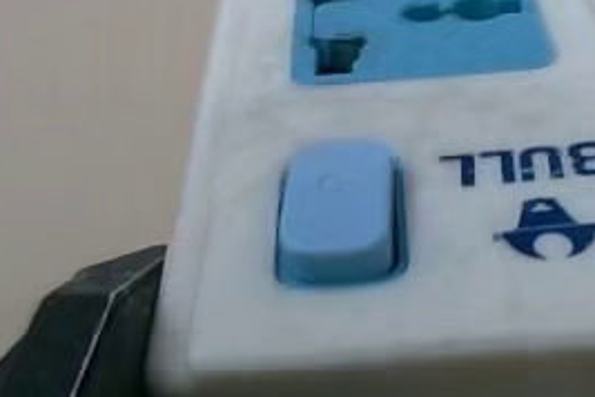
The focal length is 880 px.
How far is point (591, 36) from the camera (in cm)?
10.9
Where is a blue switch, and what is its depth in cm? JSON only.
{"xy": [335, 217], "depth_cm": 8.2}
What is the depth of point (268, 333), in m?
0.075
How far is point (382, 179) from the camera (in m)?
0.086
